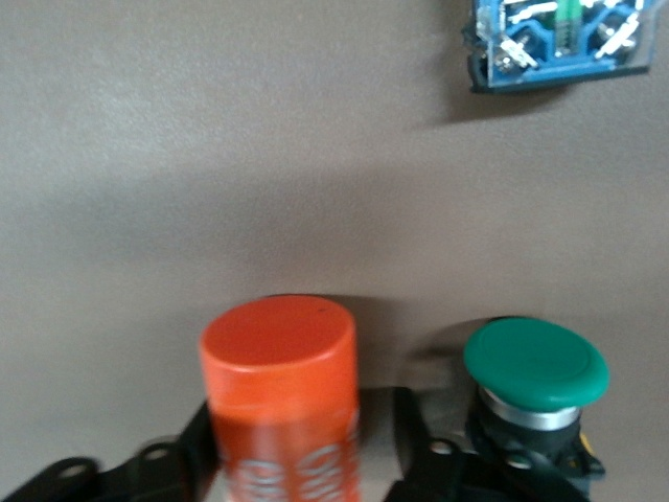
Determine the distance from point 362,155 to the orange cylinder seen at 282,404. 7.4 cm
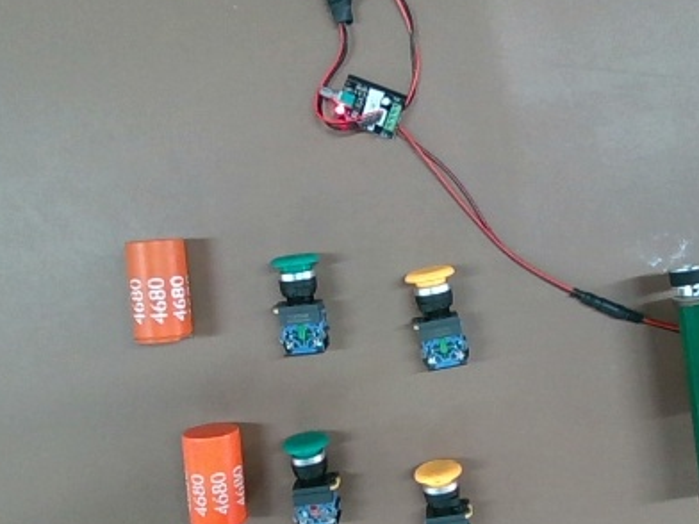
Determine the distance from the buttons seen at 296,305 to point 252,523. 20.0 cm
